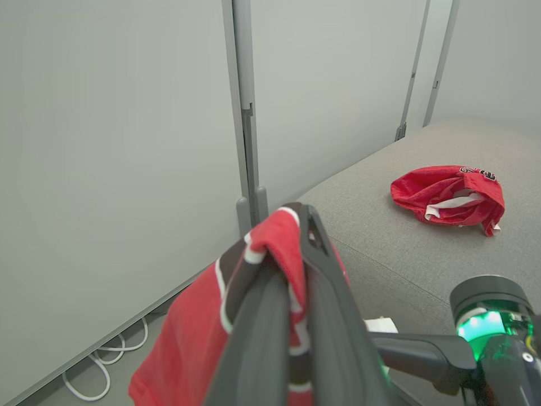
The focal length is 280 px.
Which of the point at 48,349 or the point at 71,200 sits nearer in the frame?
the point at 71,200

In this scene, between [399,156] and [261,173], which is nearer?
[399,156]

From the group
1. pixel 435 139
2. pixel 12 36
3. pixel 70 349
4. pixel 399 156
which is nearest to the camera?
pixel 12 36

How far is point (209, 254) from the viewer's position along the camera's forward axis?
806 millimetres

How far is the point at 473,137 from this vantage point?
80.3cm

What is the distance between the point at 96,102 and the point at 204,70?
21.8 centimetres

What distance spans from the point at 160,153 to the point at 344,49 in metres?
0.693

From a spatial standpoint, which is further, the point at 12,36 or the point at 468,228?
the point at 468,228

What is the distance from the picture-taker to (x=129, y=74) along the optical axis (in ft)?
1.645

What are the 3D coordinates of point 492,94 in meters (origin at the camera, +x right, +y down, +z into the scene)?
(1.021, -0.502, 1.123)

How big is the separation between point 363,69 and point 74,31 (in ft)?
3.010

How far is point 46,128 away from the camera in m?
0.452

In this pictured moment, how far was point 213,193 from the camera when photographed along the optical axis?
28.92 inches

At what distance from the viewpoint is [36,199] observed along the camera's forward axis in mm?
478

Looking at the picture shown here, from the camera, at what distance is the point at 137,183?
58.7cm

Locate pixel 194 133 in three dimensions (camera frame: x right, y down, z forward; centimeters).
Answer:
(-16.7, -15.6, 63.2)

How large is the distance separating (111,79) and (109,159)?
13.9 cm

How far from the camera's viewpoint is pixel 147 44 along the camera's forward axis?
500 mm

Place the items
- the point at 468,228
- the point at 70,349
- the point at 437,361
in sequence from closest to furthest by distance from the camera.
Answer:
the point at 437,361 < the point at 468,228 < the point at 70,349

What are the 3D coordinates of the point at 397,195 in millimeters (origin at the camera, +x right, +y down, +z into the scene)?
(244, -14, 509)

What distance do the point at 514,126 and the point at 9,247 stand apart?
4.900 feet

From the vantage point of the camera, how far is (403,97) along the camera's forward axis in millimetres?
1386

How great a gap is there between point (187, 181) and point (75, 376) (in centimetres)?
50.9
